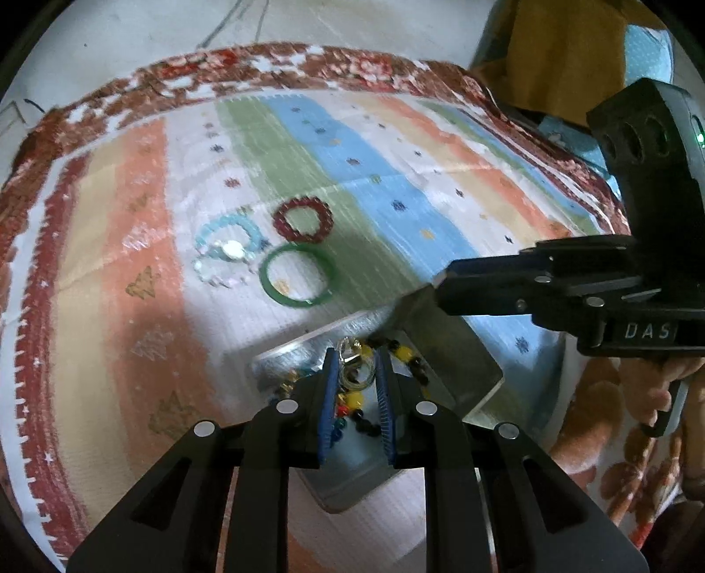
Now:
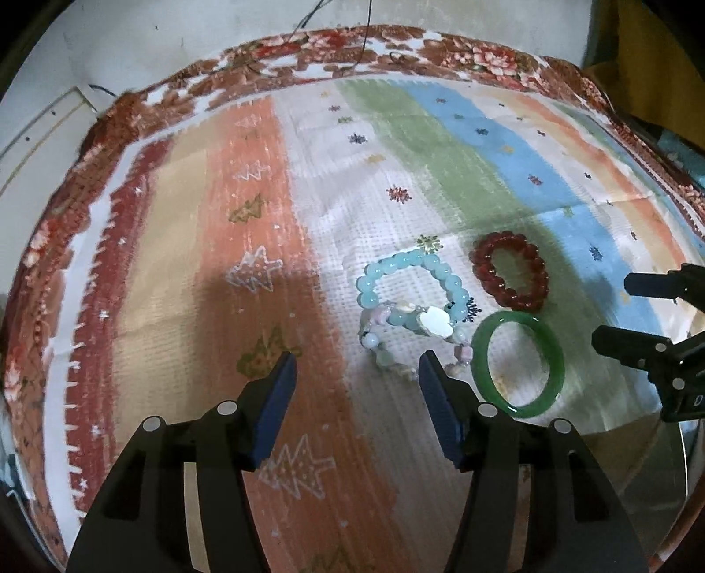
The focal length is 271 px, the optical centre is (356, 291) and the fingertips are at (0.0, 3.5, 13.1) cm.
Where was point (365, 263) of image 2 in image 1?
[202, 225]
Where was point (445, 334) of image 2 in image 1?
[240, 256]
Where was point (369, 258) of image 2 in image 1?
[204, 222]
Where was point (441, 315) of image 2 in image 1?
[237, 245]
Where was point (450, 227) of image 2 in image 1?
[263, 199]
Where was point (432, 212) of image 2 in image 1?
[252, 191]
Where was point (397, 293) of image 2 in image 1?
[217, 239]
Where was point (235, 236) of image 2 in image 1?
[129, 220]
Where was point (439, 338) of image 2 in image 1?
[240, 261]
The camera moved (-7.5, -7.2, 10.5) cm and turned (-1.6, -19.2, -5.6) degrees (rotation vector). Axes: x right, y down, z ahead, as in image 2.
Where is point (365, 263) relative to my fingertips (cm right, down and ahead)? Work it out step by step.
Same point in image 1: (202, 225)
Lens distortion: too large to triangulate
Depth by eye: about 19.1 cm
Right of the camera = (x - centre x) * depth / focal length = (365 - 356) * 19.1 / 271 = 0.6 cm
Down from the camera = (y - centre y) * depth / focal length = (263 - 291) * 19.1 / 271 = -2.0 cm
Offset = (right, down, depth) - fingertips = (0.6, -2.0, 19.1) - (0.0, 3.5, 13.1) = (0.6, -5.5, 6.0) cm
Between the fingers? no
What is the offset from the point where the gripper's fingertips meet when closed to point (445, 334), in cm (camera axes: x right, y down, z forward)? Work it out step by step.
Same point in image 1: (240, 256)
Lens distortion: too large to triangulate
Depth by eye: about 15.2 cm
Right of the camera: about 5.2 cm
Down from the camera: about 2.6 cm
Offset = (right, down, depth) - fingertips = (5.2, 2.6, 15.2) - (0.0, 3.5, 13.1) = (5.2, -0.9, 2.1) cm
Between the fingers? no
